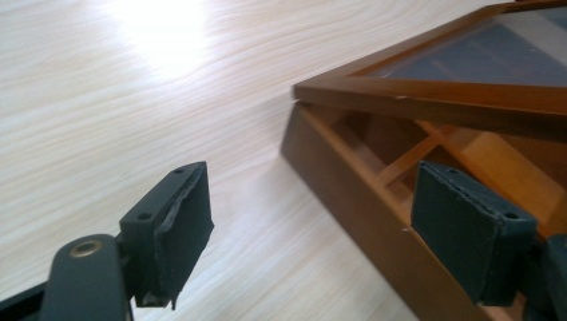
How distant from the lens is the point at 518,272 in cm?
6.6

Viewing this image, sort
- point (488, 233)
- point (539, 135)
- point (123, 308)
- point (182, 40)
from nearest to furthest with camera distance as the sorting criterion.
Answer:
point (123, 308)
point (488, 233)
point (539, 135)
point (182, 40)

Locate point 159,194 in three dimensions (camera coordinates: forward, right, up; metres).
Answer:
(0.072, -0.031, -0.008)

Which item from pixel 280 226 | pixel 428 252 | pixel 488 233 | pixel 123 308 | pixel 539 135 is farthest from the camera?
pixel 280 226

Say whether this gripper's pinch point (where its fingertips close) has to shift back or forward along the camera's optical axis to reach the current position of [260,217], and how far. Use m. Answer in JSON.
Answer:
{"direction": "forward", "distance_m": 0.074}

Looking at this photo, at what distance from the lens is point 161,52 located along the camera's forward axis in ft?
0.82

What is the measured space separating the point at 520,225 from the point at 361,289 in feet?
0.42

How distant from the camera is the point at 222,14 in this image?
29.7 cm

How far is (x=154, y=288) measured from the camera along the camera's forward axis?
63mm

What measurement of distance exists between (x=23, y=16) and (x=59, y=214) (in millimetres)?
194

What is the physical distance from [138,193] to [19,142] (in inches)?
3.33

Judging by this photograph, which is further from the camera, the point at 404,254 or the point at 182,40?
the point at 182,40

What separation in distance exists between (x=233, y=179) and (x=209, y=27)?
0.558 feet

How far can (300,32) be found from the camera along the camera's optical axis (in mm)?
305

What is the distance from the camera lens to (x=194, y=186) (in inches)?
3.12

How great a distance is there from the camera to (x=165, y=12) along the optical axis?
0.28 metres

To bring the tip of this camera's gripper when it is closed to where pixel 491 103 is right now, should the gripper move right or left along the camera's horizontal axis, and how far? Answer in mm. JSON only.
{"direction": "right", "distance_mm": 63}

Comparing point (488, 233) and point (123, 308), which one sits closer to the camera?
point (123, 308)

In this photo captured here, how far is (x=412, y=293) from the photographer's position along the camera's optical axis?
0.545 ft

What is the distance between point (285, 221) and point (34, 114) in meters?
0.19

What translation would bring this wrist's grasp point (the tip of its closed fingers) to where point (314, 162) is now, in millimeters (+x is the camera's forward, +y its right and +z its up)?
(74, 11, 6)

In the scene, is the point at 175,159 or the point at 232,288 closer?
the point at 232,288

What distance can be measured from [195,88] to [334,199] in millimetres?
142

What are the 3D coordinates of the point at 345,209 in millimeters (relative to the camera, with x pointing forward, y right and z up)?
(182, 39, -30)

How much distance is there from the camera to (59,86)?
21.3 cm

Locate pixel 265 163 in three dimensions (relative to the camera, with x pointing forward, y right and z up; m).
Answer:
(0.210, -0.013, -0.002)

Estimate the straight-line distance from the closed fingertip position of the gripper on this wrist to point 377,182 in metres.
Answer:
0.06
